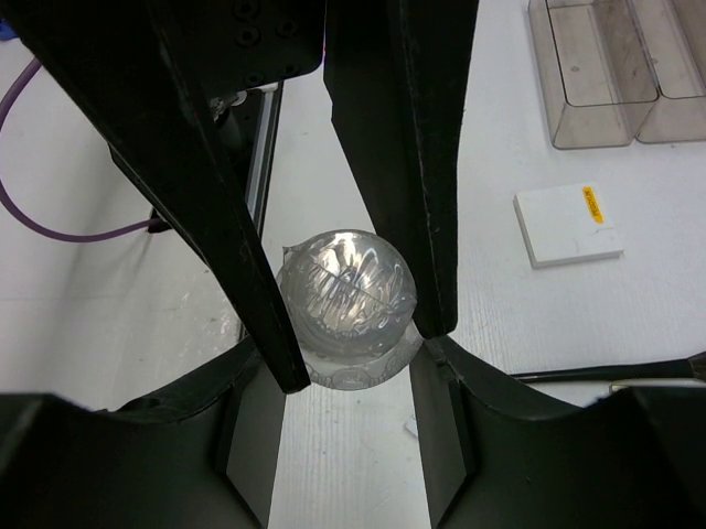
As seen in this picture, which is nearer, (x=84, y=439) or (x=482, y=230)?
(x=84, y=439)

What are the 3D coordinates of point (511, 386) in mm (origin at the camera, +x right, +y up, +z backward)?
(31, -24, -83)

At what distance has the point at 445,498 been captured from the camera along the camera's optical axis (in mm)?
92

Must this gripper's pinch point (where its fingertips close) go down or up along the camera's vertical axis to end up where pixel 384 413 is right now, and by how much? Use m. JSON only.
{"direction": "down", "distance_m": 0.103}

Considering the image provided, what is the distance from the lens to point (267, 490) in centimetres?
11.0

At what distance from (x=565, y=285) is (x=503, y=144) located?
0.542 ft

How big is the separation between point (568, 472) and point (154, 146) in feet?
0.215

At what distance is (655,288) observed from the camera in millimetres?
363

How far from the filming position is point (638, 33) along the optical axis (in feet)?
1.360

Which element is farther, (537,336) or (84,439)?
(537,336)

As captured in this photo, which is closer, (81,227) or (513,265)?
(513,265)

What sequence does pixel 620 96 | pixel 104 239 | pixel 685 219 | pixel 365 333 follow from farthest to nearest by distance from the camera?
pixel 104 239
pixel 620 96
pixel 685 219
pixel 365 333

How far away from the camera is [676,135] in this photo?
0.413 meters

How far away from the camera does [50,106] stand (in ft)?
2.021

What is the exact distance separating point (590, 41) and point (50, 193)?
67.4 cm

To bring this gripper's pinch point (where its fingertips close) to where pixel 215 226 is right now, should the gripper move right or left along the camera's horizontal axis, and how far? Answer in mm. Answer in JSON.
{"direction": "left", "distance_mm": 21}

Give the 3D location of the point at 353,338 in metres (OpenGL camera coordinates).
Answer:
(0.001, -0.016, -0.090)

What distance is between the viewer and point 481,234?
1.351ft

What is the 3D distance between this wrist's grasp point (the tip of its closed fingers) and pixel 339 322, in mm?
60

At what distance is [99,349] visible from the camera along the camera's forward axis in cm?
42.4

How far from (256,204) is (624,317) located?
36.5 cm

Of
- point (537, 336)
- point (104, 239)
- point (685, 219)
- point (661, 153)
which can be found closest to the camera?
point (537, 336)

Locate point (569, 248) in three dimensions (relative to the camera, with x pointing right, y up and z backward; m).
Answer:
(0.194, 0.013, -0.379)

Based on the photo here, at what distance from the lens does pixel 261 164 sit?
1.614ft

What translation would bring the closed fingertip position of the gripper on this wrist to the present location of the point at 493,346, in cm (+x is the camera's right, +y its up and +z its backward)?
(12.1, -4.9, -21.5)

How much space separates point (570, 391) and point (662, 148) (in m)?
0.264

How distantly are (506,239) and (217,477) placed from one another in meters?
0.379
